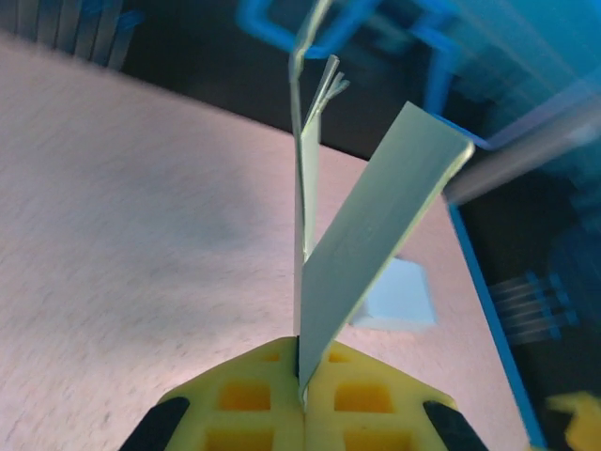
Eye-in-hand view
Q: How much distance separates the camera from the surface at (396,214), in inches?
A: 2.6
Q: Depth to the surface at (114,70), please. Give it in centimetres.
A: 47.3
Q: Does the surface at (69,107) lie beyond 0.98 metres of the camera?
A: no
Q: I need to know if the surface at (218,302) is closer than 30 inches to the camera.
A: yes
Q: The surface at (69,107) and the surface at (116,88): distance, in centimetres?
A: 7.0
